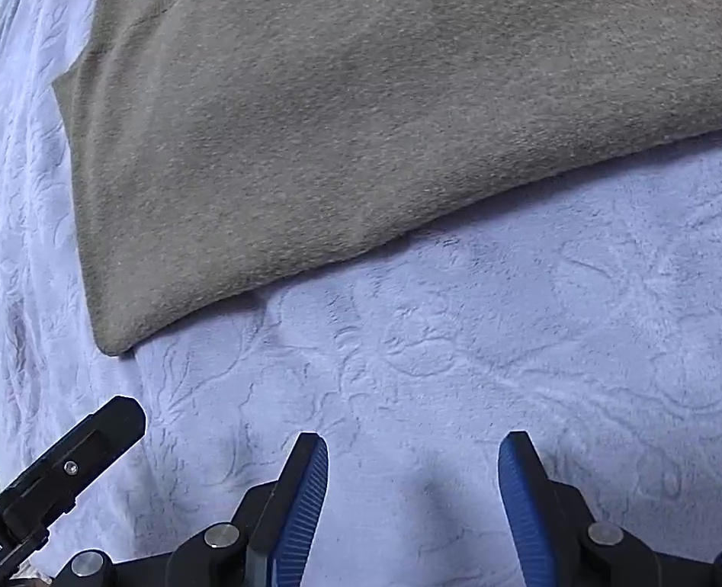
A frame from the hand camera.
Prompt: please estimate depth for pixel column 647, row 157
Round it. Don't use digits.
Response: eleven centimetres

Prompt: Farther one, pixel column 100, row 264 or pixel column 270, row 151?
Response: pixel column 100, row 264

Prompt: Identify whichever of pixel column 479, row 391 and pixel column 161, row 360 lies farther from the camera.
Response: pixel column 161, row 360

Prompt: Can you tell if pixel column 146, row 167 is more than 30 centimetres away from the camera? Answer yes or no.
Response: no

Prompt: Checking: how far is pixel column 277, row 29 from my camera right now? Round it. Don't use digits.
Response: nineteen centimetres

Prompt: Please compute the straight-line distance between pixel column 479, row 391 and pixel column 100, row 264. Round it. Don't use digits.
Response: twenty-four centimetres

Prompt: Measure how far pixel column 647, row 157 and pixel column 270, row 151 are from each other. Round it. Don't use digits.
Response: fourteen centimetres

